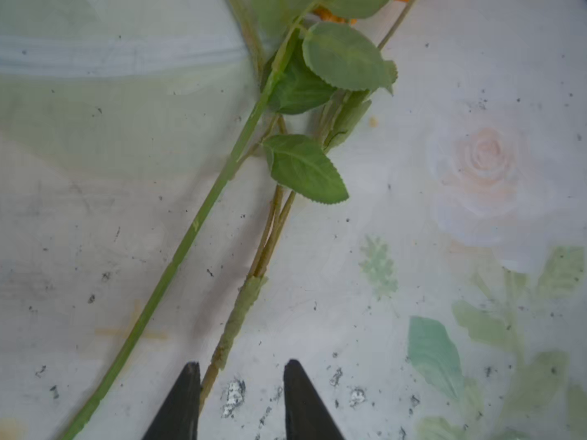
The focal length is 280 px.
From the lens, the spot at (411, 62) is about 20 cm away.
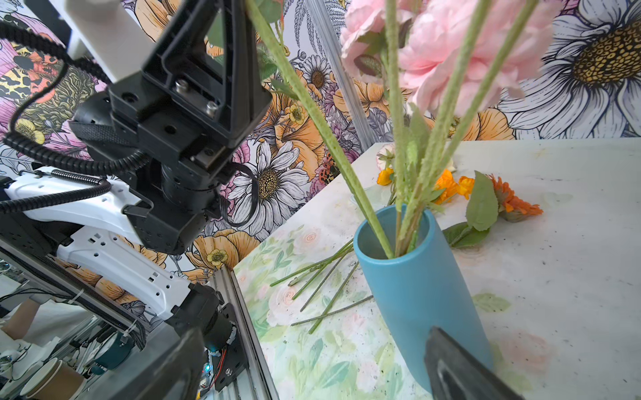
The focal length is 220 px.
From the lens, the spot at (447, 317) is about 19 cm away.
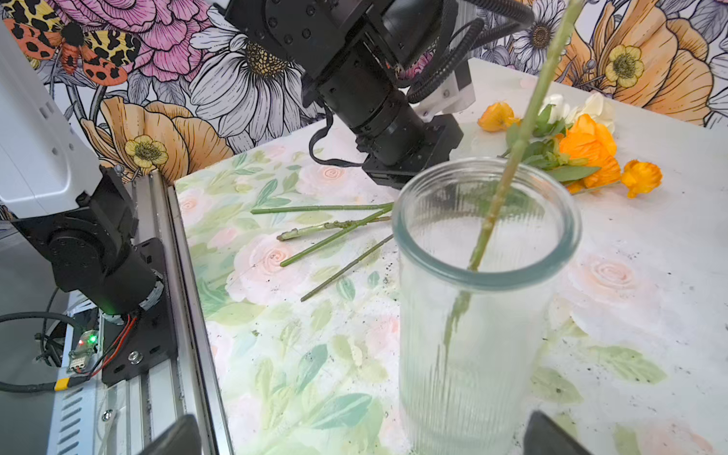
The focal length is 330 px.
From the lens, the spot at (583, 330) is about 29 cm away.
